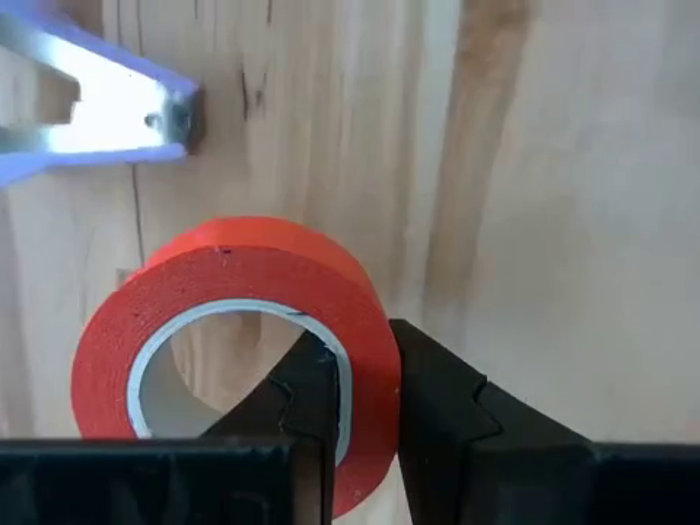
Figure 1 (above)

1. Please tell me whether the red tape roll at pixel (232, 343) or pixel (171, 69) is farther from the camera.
red tape roll at pixel (232, 343)
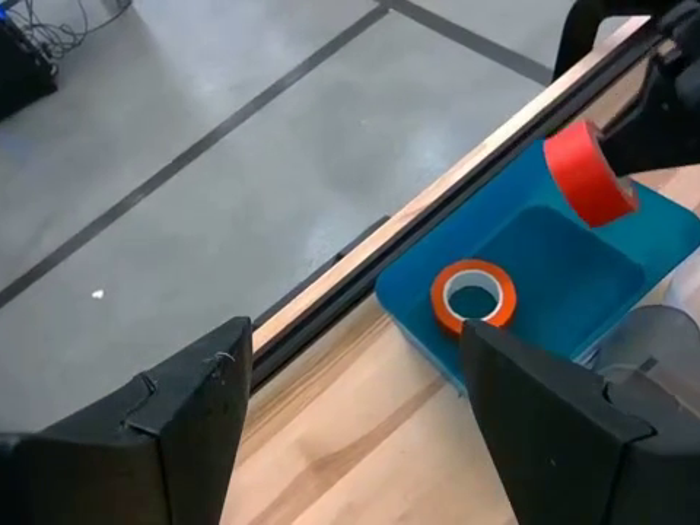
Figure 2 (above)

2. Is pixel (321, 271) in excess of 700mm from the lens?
yep
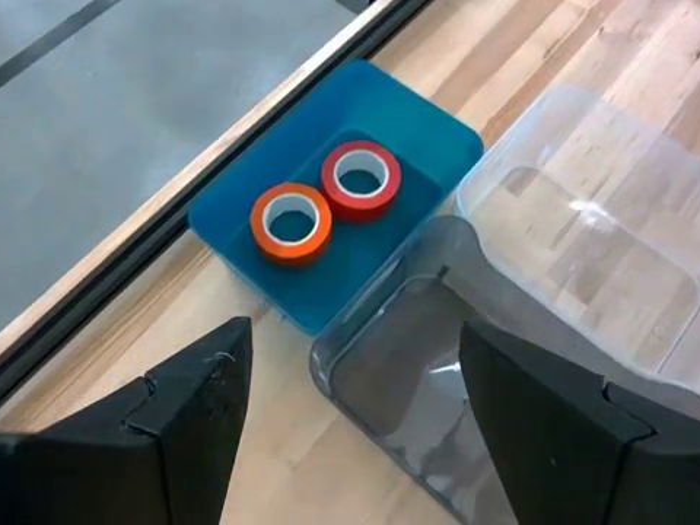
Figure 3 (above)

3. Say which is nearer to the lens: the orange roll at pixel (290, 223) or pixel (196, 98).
orange roll at pixel (290, 223)
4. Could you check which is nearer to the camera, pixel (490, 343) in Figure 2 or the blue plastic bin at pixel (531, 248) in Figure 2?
pixel (490, 343) in Figure 2
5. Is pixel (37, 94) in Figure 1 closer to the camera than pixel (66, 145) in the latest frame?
yep
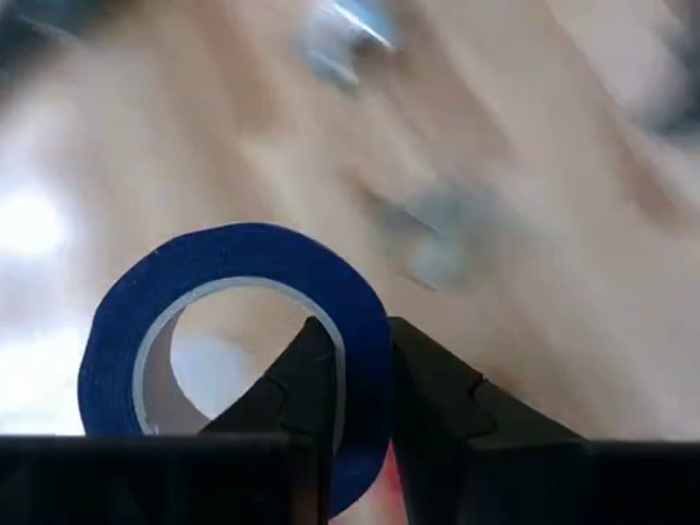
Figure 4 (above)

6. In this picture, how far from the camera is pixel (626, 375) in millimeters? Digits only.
227
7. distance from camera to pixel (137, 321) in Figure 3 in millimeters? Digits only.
343
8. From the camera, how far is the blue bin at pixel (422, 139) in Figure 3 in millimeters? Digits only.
379
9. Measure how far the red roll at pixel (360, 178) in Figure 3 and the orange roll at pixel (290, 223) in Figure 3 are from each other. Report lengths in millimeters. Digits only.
71
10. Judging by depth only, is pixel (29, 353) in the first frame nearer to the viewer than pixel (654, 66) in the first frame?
nope
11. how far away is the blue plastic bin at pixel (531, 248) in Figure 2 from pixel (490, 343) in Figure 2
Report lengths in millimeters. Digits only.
327
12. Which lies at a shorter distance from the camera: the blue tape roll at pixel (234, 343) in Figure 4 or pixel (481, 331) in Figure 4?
pixel (481, 331) in Figure 4
